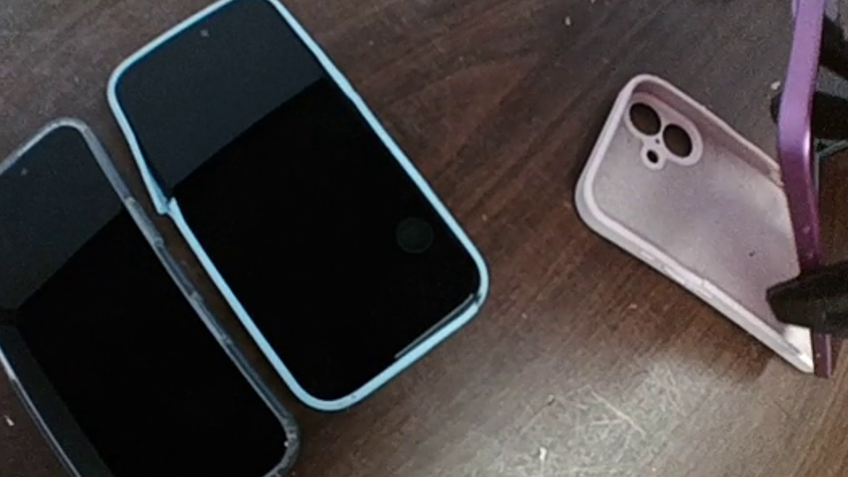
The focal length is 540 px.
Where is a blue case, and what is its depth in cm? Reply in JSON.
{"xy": [300, 197], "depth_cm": 17.7}
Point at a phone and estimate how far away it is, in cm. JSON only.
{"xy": [810, 141], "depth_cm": 9.4}
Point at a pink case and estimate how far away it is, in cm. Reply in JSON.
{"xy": [695, 213], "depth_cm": 21.0}
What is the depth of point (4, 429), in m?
0.149
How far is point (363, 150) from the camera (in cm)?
18.4
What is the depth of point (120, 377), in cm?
15.4
